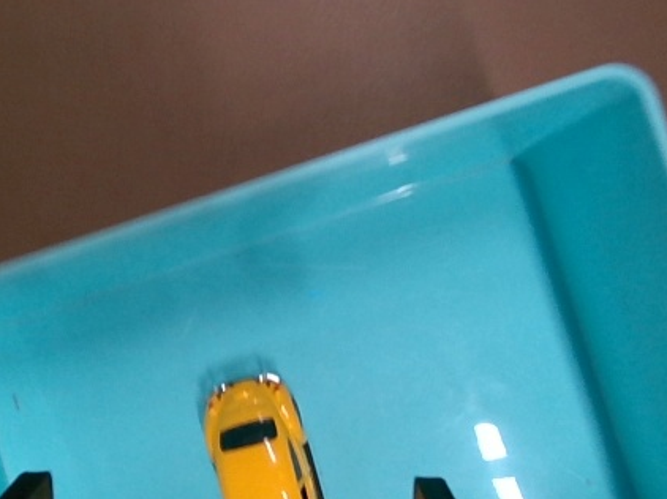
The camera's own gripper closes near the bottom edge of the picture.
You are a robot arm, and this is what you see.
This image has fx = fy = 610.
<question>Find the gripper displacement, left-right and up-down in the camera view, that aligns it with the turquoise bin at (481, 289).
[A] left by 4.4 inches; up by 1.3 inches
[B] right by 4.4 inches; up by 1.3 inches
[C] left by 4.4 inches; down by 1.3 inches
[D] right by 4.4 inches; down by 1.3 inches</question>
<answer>B</answer>
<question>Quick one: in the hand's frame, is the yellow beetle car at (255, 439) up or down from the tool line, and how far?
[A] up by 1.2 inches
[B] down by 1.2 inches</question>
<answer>B</answer>
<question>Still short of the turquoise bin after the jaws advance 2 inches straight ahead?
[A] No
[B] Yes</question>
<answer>B</answer>
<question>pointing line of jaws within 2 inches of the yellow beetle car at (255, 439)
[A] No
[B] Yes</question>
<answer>B</answer>
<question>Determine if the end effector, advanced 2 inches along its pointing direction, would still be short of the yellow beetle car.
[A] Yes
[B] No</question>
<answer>A</answer>
